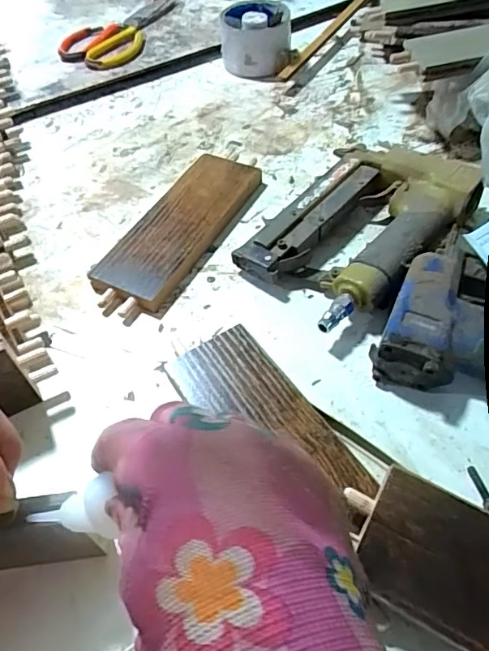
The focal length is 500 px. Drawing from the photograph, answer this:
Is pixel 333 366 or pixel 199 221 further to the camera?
pixel 199 221

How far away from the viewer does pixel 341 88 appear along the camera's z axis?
58.6 cm

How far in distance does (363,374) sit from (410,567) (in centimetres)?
13.7

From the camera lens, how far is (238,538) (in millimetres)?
140

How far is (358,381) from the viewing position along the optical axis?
0.352 meters

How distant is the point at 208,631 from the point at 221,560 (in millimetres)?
17

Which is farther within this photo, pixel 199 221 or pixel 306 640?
pixel 199 221

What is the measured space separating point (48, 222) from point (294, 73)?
337 mm

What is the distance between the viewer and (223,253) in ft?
1.436

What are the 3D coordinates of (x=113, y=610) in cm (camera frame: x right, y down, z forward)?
(-7.2, 15.5, 27.3)

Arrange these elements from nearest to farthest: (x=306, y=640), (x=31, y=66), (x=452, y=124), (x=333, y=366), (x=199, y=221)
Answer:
1. (x=306, y=640)
2. (x=333, y=366)
3. (x=199, y=221)
4. (x=452, y=124)
5. (x=31, y=66)

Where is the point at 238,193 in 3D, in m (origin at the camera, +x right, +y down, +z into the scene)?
(-0.005, -0.122, 0.461)

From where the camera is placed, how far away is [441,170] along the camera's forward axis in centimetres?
42.3

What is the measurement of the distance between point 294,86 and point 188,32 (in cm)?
19.0

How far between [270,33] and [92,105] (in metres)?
0.226

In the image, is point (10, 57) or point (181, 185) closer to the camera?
point (181, 185)

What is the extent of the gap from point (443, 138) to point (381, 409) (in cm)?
31.7

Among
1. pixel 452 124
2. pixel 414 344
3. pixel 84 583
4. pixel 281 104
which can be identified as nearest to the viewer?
pixel 84 583

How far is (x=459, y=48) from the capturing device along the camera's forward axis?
1.554ft

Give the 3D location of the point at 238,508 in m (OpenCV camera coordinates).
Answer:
(-0.002, 0.053, 0.145)

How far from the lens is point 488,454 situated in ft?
1.032

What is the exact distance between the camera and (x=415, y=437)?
324 mm

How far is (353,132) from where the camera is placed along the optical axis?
0.535m
